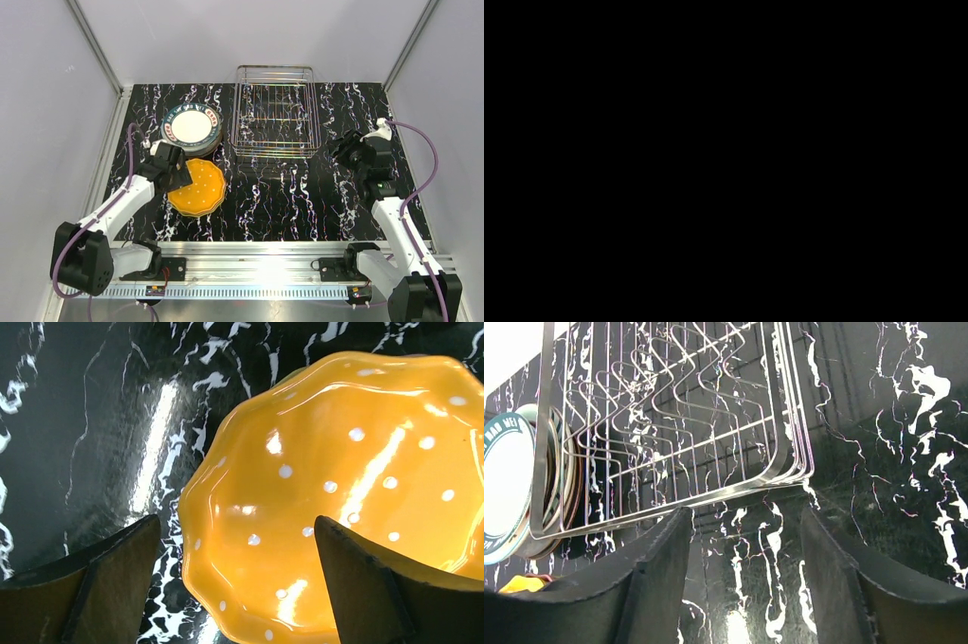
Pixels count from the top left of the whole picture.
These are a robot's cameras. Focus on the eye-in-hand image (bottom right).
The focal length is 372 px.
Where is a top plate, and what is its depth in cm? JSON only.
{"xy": [493, 478], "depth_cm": 54.0}
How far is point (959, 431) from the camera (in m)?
0.276
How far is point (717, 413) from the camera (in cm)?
41.9
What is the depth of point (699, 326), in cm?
46.3
